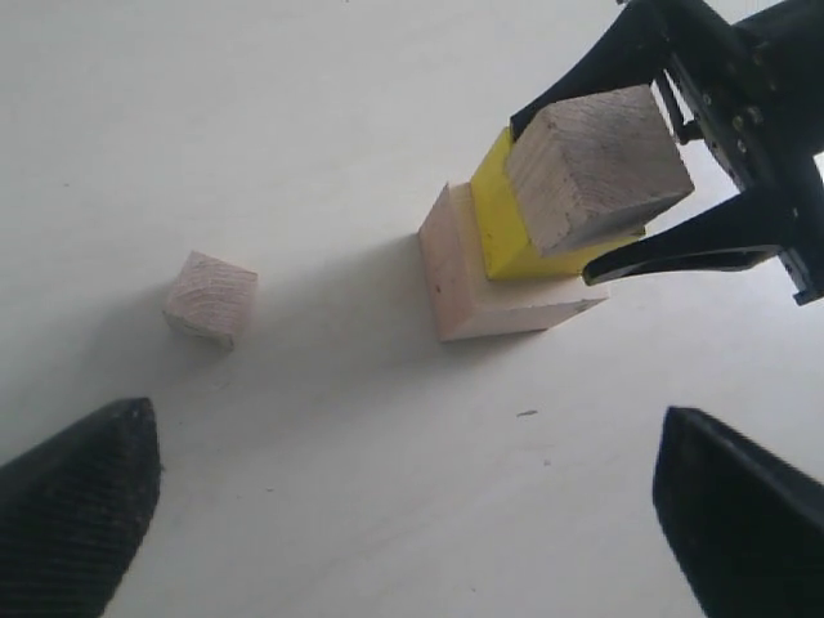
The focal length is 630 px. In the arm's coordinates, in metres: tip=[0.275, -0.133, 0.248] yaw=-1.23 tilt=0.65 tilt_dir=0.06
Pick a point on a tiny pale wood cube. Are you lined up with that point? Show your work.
Tiny pale wood cube: pixel (210, 299)
Going straight down, the gripper lands at: (317, 451)
Error right in the picture ~ -0.064 m
Error up in the picture ~ 0.080 m
Picture right, in the arm's axes = (cos(yaw), sin(yaw)) = (cos(-1.23), sin(-1.23)) = (0.334, -0.942)
Picture up, in the arm's axes = (-sin(yaw), cos(yaw)) = (0.942, 0.334)
Move = error right * picture right + error up * picture up = -0.064 * (0.334, -0.942) + 0.080 * (0.942, 0.334) = (0.054, 0.087) m
Target = tip + move = (0.275, -0.133) + (0.054, 0.087) = (0.329, -0.046) m
Length of the move = sqrt(0.054**2 + 0.087**2) = 0.102 m
Lined up (within 0.02 m)? 0.102 >= 0.02, so no
